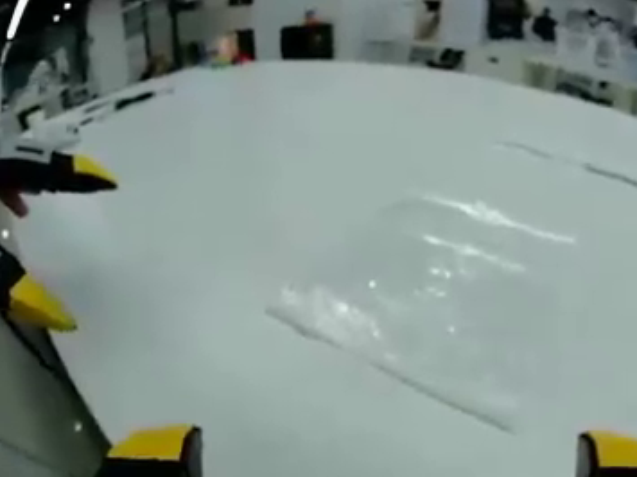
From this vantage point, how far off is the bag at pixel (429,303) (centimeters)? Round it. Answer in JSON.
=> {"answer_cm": 25}
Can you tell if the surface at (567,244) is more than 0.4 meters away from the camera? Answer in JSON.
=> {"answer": false}
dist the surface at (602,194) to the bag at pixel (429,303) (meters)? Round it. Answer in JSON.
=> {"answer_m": 0.31}
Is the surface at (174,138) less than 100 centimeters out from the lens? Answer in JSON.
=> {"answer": true}
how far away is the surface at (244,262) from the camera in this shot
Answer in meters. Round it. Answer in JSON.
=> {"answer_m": 0.30}
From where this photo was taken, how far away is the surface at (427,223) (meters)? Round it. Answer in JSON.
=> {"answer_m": 0.33}
